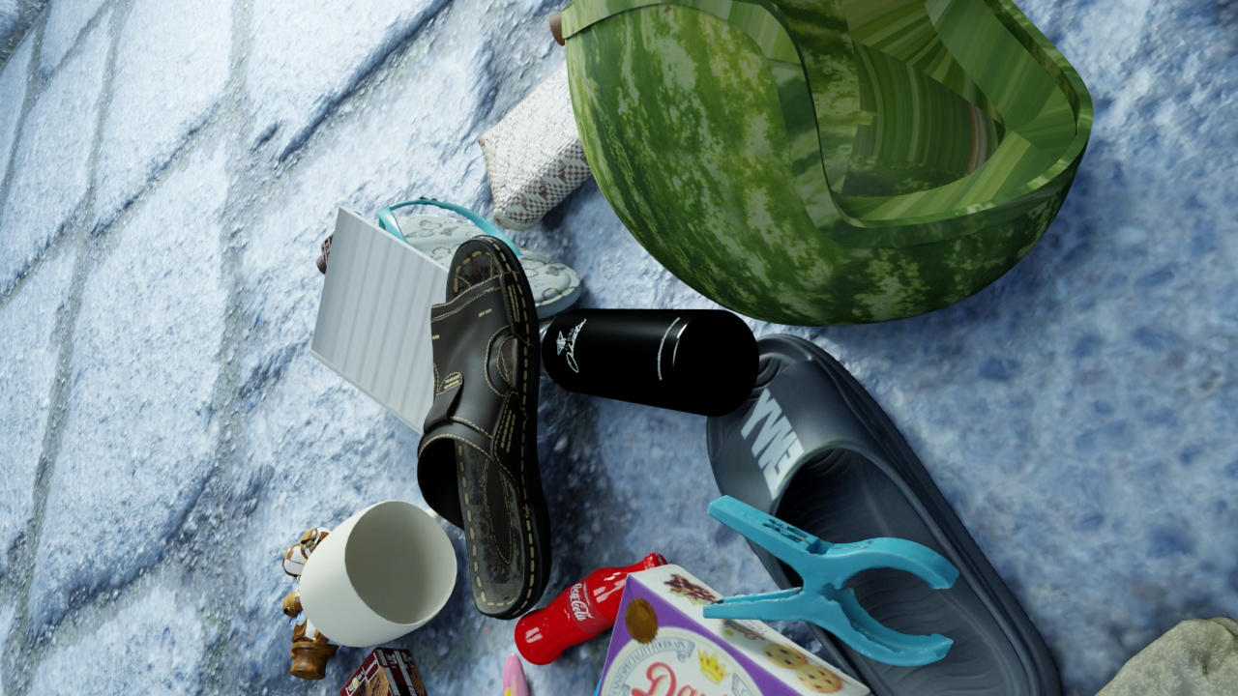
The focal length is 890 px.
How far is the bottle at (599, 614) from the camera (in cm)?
58.0
